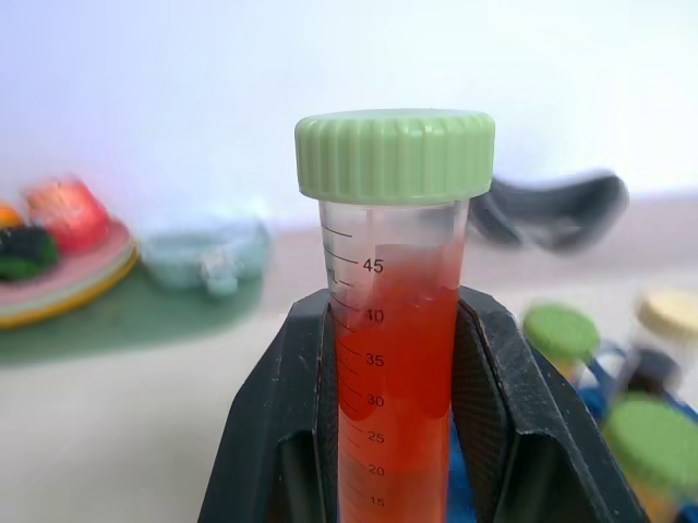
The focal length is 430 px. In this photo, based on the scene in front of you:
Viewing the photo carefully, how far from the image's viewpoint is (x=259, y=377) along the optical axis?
6.6cm

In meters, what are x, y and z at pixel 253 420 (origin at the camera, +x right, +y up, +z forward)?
(-0.013, -0.022, 0.060)

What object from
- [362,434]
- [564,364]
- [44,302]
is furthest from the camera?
[44,302]

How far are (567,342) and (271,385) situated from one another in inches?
6.76

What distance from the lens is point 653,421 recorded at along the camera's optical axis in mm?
156

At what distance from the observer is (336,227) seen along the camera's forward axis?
0.07 meters

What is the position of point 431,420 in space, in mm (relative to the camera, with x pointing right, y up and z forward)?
(16, -31, 86)

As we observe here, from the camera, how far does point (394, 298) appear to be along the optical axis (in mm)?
74

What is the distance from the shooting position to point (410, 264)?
0.07 metres

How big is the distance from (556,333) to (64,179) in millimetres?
510

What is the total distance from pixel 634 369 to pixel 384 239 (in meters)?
0.23

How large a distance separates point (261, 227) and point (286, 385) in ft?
1.57

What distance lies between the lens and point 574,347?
0.638 ft

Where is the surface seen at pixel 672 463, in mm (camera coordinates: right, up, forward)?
(107, -66, 143)

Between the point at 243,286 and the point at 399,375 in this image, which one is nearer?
the point at 399,375

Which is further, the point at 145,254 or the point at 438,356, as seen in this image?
the point at 145,254

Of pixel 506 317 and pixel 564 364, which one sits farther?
pixel 564 364

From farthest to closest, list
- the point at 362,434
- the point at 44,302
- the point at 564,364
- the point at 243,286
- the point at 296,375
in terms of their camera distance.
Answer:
the point at 243,286 > the point at 44,302 > the point at 564,364 > the point at 362,434 > the point at 296,375

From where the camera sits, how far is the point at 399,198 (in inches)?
2.52

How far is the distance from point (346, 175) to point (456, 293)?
3.1cm

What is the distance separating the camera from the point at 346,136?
2.48 inches

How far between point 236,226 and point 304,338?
0.48m

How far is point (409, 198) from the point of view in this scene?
0.06 metres
